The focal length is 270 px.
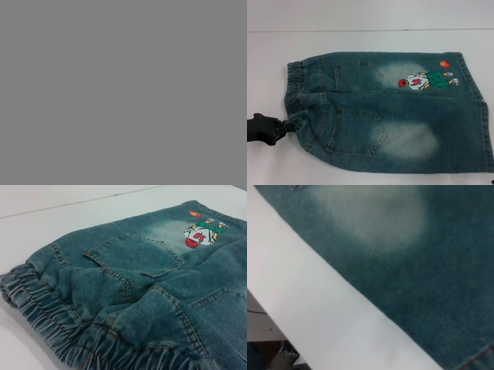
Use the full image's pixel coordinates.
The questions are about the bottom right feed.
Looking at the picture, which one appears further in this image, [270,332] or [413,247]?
[270,332]

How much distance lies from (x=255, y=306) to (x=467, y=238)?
25.73 inches

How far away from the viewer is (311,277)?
11.73 inches

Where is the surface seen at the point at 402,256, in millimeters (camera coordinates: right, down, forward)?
(29, -20, 249)

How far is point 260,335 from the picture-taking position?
0.819 metres

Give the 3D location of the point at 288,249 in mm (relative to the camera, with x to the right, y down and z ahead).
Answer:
(-97, -33, 322)

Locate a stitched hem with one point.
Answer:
(487,354)

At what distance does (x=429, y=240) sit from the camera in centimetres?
23.9

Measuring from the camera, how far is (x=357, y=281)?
0.267 m

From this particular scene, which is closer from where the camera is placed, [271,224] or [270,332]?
[271,224]

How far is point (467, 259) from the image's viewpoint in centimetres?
22.2

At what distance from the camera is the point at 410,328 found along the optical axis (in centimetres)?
23.4

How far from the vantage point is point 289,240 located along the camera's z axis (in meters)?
0.324

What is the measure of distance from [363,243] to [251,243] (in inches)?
6.65

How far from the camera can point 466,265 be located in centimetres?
22.1

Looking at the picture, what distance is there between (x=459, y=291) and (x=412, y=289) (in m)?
0.041

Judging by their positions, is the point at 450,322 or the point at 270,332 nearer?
the point at 450,322

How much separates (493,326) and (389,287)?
3.70 inches
